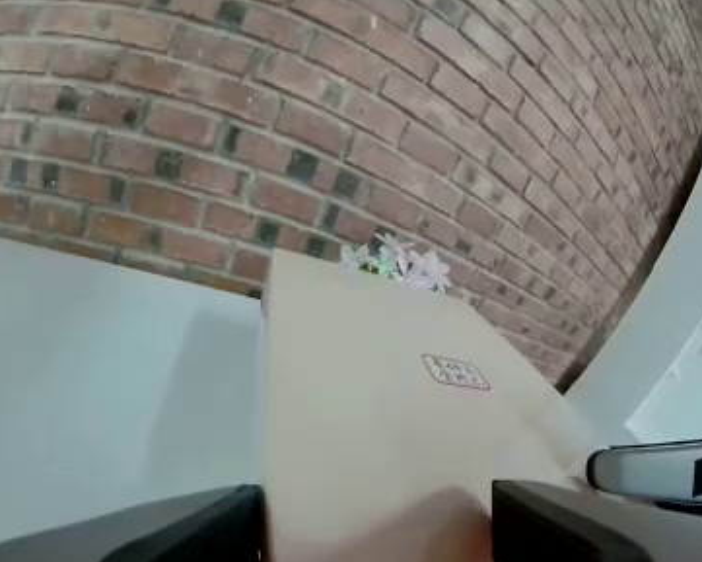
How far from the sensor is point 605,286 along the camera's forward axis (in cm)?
80.1

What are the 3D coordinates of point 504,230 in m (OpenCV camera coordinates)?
(0.331, -0.121, 0.601)

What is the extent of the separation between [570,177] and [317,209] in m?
0.587

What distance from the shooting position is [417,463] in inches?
3.76

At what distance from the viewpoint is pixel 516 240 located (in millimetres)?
619

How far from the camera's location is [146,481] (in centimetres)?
16.2

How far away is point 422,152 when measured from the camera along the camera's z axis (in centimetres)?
49.5

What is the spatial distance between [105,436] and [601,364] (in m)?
1.287

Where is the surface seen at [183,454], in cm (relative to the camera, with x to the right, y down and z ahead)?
(-14.3, 13.6, 19.8)

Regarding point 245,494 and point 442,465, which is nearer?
point 245,494

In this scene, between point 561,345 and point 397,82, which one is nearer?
point 397,82

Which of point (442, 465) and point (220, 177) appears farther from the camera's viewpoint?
point (220, 177)

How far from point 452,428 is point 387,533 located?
5.6 centimetres

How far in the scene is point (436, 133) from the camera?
19.17 inches

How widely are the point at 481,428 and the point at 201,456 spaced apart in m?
0.223

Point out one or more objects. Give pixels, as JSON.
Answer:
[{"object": "red brick wall", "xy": [331, 47]}]

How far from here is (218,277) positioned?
0.484 m

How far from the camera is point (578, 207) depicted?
0.631m
